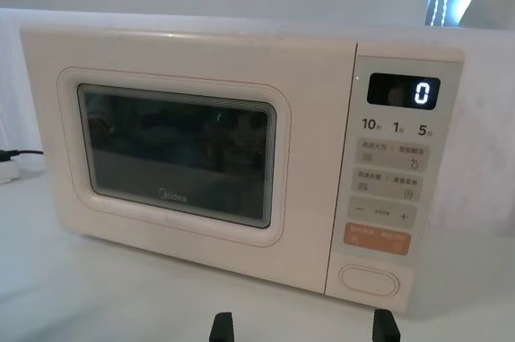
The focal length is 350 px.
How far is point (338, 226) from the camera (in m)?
0.33
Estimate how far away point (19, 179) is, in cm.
61.1
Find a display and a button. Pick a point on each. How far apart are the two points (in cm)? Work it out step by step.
Display: pixel (389, 89), depth ≈ 27.6 cm
Button: pixel (368, 280), depth ≈ 33.9 cm
Offset in the image plane ≈ 16.3 cm
Depth offset = 33.9 - 27.6 = 6.3 cm
Distance = sqrt(offset in the image plane^2 + depth offset^2) = sqrt(16.3^2 + 6.3^2) = 17.5 cm
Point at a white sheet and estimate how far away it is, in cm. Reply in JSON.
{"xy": [505, 179], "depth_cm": 59.8}
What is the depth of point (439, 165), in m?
0.28
